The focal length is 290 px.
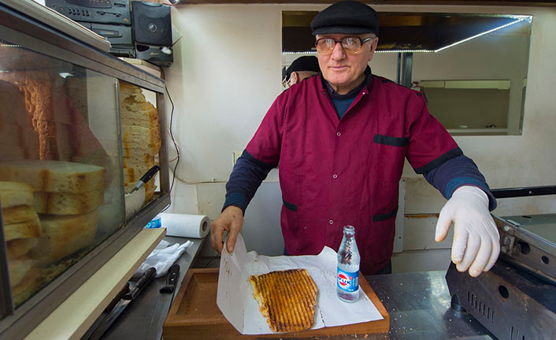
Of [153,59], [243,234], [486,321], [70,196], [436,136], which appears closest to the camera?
[70,196]

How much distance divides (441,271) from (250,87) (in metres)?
1.69

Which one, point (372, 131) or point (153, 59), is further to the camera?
point (153, 59)

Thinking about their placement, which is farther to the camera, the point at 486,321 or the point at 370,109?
the point at 370,109

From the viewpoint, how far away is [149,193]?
1.22m

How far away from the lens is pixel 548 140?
2.45 m

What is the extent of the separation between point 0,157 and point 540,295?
1319 mm

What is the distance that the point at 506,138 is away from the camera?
2420 mm

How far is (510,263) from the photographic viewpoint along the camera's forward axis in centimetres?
87

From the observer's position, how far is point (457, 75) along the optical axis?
12.0 ft

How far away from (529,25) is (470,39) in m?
0.40

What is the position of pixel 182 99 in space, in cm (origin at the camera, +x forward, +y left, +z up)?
(215, 71, 53)

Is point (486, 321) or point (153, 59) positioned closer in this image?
point (486, 321)

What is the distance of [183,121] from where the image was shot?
2180 millimetres

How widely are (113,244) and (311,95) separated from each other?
117cm

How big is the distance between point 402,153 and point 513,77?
6.28 ft

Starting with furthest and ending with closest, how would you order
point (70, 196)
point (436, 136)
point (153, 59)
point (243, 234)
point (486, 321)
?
1. point (243, 234)
2. point (153, 59)
3. point (436, 136)
4. point (486, 321)
5. point (70, 196)

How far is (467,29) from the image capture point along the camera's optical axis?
7.97ft

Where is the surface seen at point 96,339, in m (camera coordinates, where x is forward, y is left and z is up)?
(0.92, 0.58, -0.54)

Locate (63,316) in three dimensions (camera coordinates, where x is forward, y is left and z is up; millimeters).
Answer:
(590, 437, -298)

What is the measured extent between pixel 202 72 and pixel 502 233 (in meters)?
1.99

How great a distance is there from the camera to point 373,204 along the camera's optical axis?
150 centimetres

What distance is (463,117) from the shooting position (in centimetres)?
347
